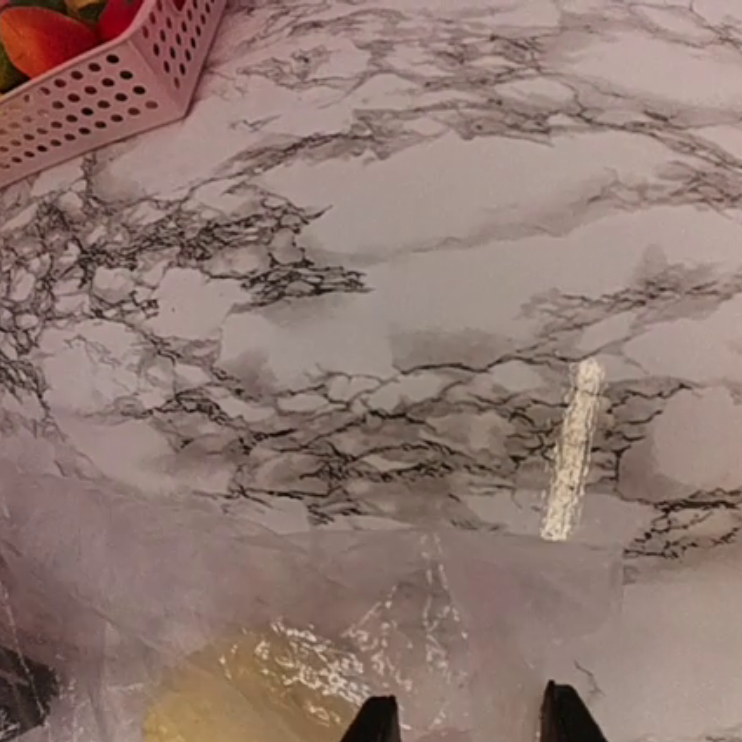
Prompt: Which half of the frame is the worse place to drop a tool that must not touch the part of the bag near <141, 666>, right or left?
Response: left

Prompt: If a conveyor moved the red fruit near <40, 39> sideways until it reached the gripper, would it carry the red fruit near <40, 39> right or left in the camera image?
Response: right

